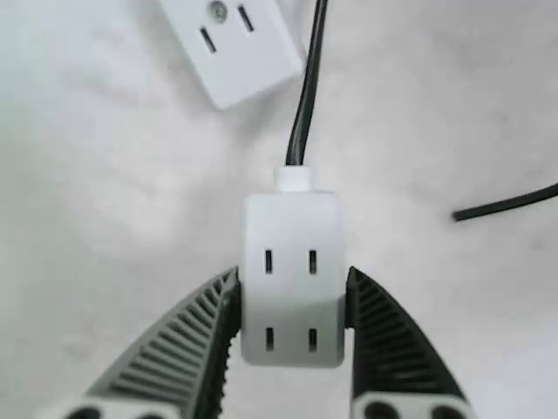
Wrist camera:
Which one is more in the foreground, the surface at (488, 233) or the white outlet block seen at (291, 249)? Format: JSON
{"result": "white outlet block seen at (291, 249)"}
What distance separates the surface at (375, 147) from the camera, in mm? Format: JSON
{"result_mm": 145}
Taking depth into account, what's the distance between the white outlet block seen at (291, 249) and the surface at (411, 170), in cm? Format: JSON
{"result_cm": 6.5}
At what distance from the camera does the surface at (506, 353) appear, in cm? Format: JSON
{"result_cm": 18.7}
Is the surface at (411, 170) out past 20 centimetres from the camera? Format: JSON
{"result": false}
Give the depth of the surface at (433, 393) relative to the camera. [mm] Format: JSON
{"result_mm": 78}
